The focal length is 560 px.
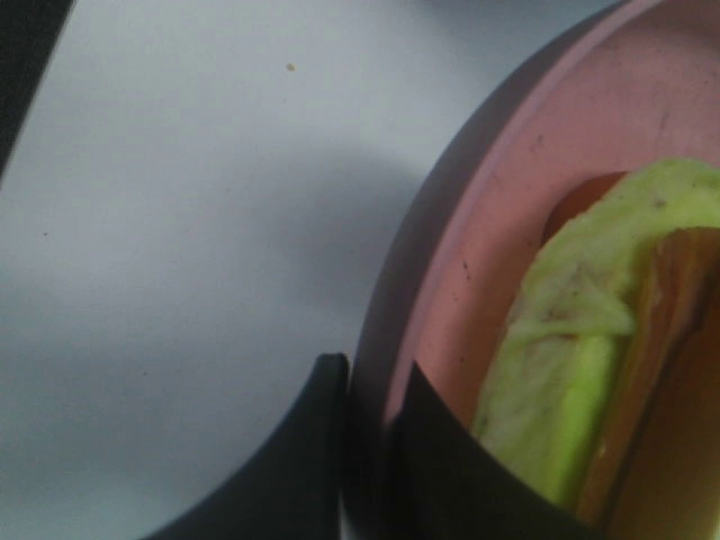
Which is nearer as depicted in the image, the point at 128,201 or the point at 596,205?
the point at 596,205

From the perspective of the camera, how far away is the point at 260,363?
0.945ft

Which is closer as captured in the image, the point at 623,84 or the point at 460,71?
the point at 623,84

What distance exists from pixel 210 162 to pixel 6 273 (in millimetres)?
91

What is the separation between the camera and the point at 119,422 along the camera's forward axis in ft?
0.833

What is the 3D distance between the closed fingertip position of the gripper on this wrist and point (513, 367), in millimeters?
35

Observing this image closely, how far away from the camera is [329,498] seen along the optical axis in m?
0.069

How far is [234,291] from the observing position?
0.272 meters

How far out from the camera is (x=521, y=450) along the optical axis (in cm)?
12.2

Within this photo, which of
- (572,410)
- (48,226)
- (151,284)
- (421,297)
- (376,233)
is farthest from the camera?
(376,233)

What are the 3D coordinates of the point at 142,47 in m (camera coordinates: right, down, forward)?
(-0.088, -0.082, 0.230)

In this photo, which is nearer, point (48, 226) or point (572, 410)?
point (572, 410)

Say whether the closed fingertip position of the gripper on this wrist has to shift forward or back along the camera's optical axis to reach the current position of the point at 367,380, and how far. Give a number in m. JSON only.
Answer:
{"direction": "back", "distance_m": 0.024}

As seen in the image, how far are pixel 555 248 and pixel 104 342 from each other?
19.6 centimetres

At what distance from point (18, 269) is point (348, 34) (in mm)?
181

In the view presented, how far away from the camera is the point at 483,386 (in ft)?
0.421

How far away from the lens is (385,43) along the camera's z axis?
0.294 m

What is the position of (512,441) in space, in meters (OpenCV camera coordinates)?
(0.033, 0.042, 0.123)

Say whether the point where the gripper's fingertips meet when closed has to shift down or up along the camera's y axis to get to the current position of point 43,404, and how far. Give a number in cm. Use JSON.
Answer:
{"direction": "down", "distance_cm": 3.3}

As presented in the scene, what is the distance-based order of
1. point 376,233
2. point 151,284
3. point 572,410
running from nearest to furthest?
1. point 572,410
2. point 151,284
3. point 376,233

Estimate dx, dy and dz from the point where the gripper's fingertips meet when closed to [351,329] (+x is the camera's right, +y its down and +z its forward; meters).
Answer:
(-0.005, 0.014, 0.197)

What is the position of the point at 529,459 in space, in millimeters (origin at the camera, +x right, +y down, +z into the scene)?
(36, 45, 121)

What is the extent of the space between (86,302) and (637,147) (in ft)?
0.695

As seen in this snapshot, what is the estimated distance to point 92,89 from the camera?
0.223 metres

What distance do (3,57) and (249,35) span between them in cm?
9.6

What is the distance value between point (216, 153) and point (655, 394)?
0.199 m

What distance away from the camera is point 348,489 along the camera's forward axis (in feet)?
0.317
